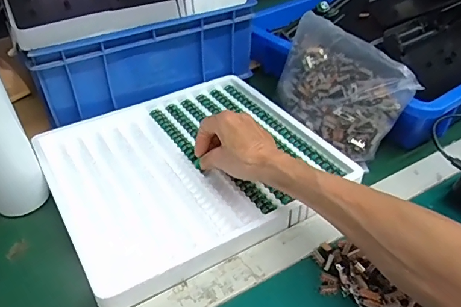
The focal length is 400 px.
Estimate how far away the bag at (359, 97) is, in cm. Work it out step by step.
Edge pixels: (292, 38), (399, 116)
Physical span ≈ 16.9 cm
Apparent span = sqrt((399 - 292)^2 + (116 - 38)^2) = 132 px
Distance from the camera = focal length * physical span / apparent span = 400 * 16.9 / 132 = 51.2 cm
